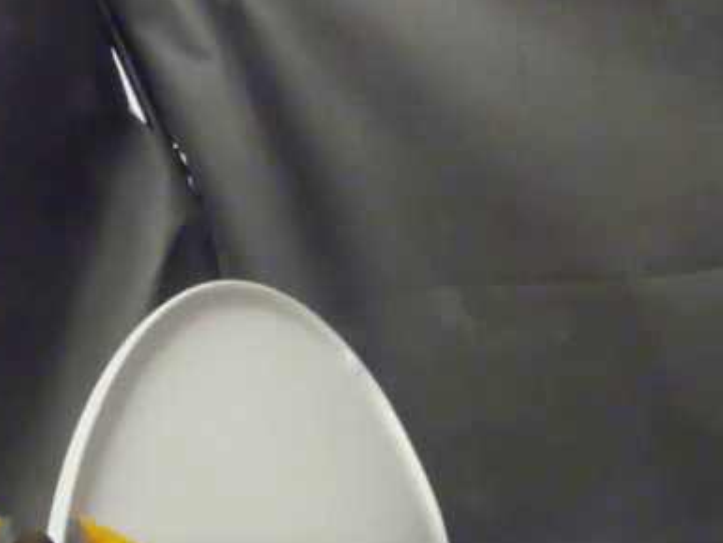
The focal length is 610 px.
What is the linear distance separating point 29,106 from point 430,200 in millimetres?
327

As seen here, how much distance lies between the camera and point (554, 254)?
48.8 centimetres

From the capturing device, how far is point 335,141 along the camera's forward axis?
50.6 centimetres

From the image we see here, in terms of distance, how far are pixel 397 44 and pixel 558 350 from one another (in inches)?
12.36

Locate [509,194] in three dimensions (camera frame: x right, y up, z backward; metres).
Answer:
(0.129, 0.067, -0.488)

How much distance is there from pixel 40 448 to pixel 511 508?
0.438 meters

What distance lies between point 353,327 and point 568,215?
219 mm

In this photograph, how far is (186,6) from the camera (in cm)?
49.2

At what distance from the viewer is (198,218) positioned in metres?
0.506

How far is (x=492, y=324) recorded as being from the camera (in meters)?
0.511

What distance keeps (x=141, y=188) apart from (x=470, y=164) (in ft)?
0.896

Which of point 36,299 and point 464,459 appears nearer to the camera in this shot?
point 36,299

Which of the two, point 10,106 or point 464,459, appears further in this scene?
point 464,459

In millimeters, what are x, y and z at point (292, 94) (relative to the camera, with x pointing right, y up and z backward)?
(-51, 171, -502)

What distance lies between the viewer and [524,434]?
1.707 ft

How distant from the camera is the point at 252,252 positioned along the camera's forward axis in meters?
0.517

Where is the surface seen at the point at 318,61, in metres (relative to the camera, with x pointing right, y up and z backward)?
(-0.024, 0.202, -0.496)

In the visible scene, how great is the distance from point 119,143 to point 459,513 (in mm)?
501

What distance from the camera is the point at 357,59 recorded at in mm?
491

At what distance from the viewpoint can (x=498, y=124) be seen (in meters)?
0.479
